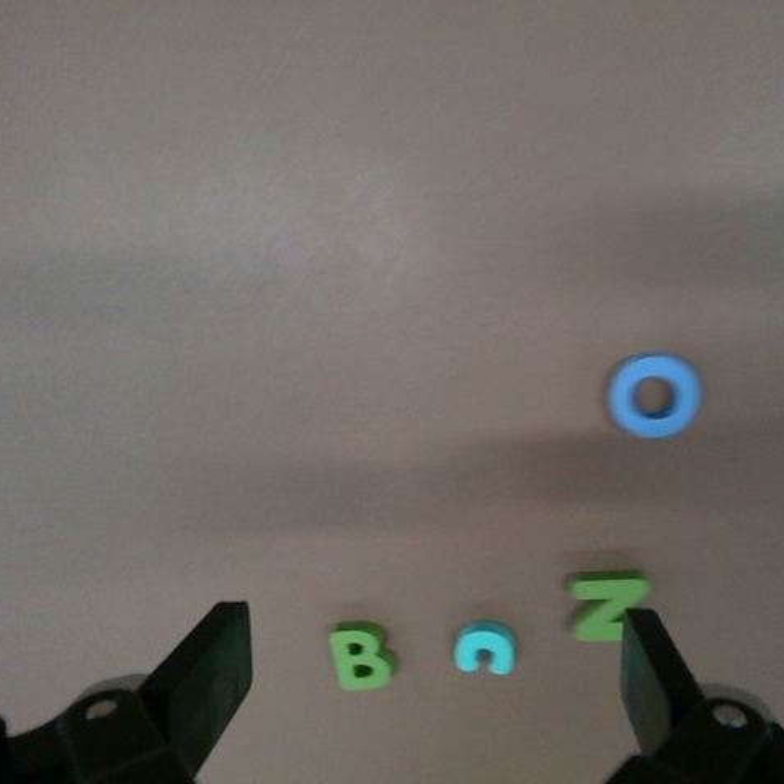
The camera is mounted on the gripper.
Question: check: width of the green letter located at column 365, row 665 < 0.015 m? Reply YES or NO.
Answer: NO

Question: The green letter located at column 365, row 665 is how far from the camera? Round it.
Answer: 0.30 m

